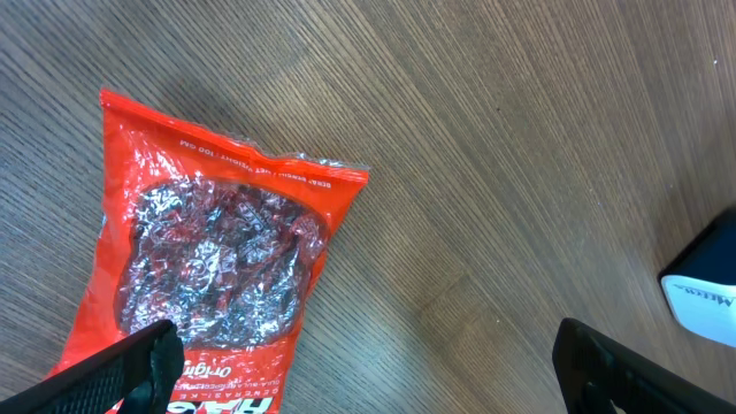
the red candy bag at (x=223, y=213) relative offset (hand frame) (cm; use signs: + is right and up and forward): [-5.8, 0.4, 6.3]
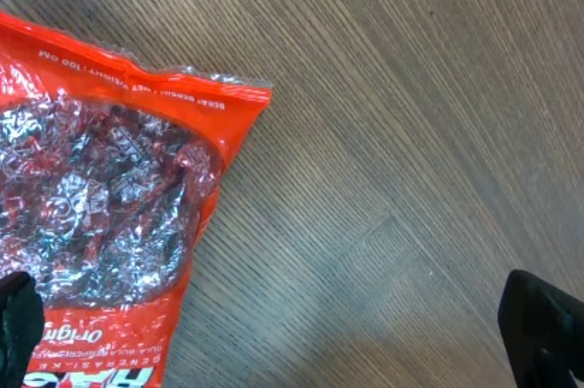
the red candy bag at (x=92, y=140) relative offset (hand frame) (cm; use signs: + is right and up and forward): [-5.9, 0.3, 6.6]
